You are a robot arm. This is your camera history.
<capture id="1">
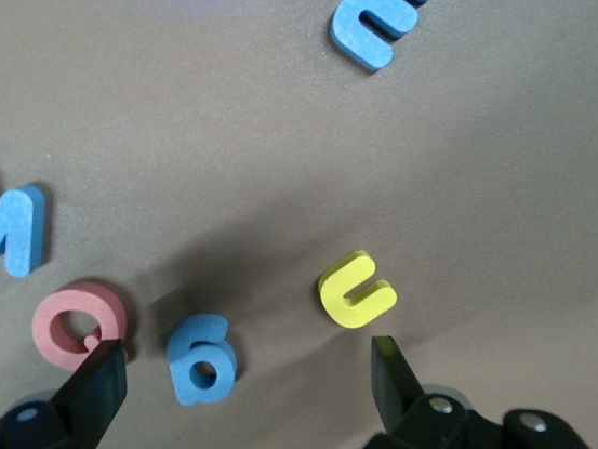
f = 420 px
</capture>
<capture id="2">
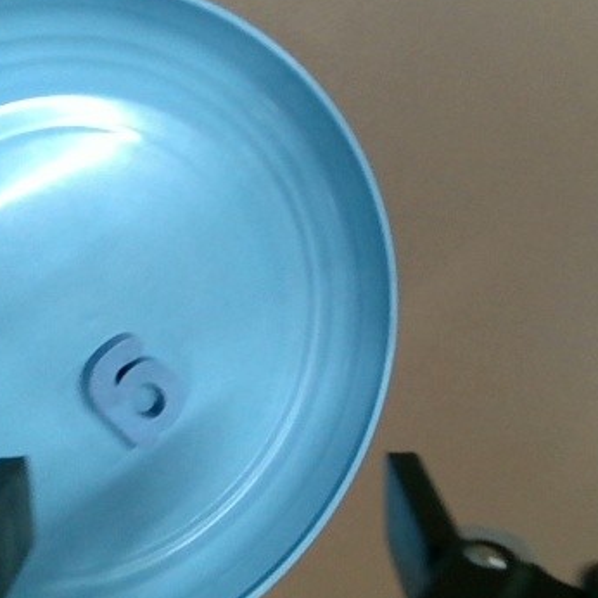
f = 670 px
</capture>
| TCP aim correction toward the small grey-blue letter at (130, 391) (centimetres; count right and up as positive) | [-2.6, 0.5] |
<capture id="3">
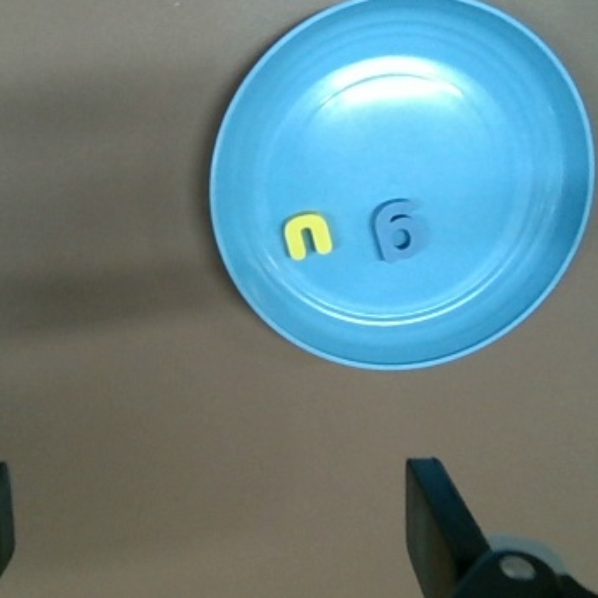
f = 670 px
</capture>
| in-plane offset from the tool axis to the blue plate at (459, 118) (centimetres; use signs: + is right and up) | [12.1, 9.4] |
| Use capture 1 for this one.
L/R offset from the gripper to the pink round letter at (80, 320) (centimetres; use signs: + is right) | -6.4 |
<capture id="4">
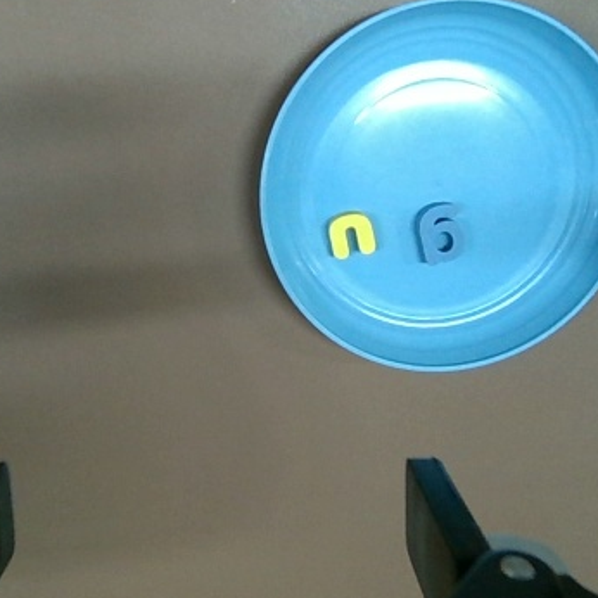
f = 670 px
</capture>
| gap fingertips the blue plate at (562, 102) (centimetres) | 28.3 |
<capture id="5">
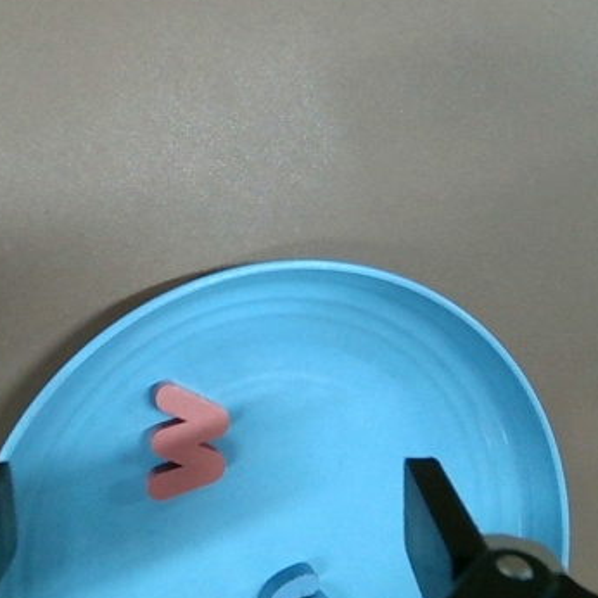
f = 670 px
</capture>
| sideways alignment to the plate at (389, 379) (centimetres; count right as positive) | 5.8 |
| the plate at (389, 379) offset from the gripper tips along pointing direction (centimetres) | 6.8 |
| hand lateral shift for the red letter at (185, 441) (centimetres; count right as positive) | -1.0 |
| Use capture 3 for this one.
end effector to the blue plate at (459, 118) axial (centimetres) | 19.9 |
